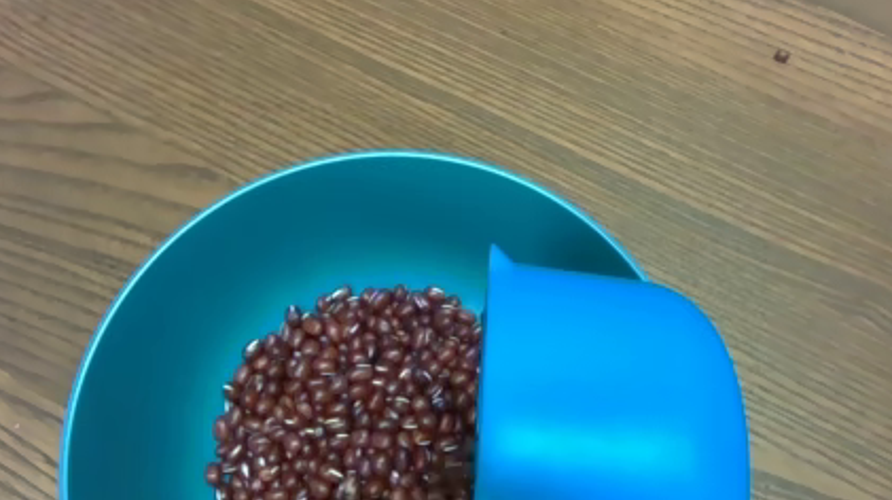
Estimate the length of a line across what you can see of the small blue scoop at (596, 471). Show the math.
Actual span ~ 4.4 cm
Endpoints: (479, 464), (748, 481)
Apparent span = sqrt((748 - 479)**2 + (481 - 464)**2) = 270 px
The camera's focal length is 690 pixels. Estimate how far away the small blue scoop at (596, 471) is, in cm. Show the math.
Depth = focal length * actual span / apparent span = 690 * 4.4 / 270 = 11.2 cm
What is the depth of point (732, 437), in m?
0.111
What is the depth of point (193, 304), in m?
0.206
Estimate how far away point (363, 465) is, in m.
0.218
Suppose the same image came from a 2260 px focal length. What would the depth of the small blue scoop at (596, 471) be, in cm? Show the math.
Depth = focal length * actual span / apparent span = 2260 * 4.4 / 270 = 36.8 cm
